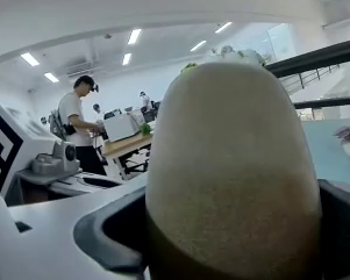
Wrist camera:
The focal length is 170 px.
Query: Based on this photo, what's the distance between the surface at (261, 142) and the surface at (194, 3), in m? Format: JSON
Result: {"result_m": 3.41}
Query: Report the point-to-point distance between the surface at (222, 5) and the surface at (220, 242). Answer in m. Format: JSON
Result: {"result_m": 3.76}
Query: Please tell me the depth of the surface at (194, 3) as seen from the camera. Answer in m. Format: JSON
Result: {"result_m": 2.54}
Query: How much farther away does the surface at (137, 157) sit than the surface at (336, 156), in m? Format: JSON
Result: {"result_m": 2.96}
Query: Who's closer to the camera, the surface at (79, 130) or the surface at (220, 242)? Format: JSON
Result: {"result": "surface at (220, 242)"}
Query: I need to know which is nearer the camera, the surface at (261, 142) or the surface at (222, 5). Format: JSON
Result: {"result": "surface at (261, 142)"}
